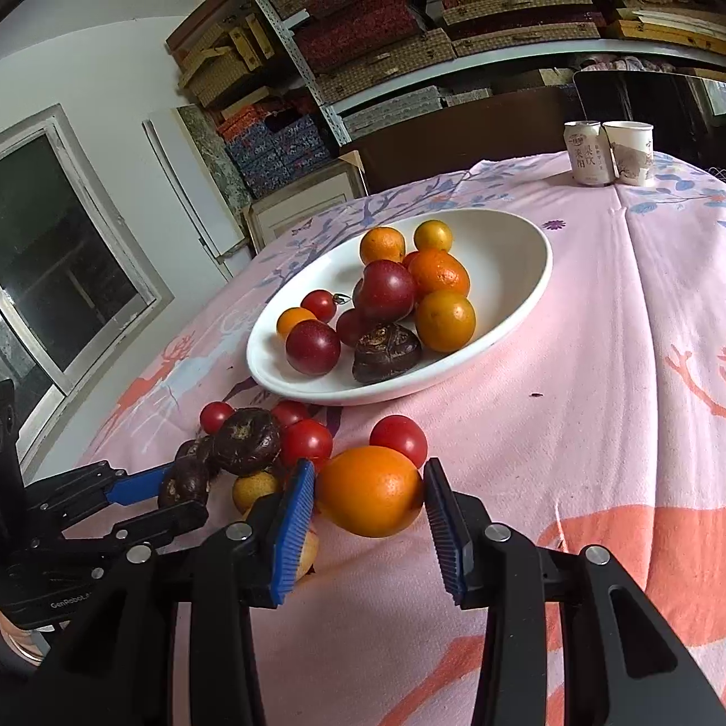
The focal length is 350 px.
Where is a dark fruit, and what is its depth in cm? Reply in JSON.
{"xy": [313, 344], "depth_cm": 23.0}
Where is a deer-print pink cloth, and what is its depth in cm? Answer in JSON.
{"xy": [663, 442], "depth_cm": 11.1}
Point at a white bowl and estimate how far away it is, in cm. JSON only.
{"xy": [505, 253], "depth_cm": 25.7}
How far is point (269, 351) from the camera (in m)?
0.28
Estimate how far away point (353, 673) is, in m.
0.10
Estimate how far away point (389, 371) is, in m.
0.20
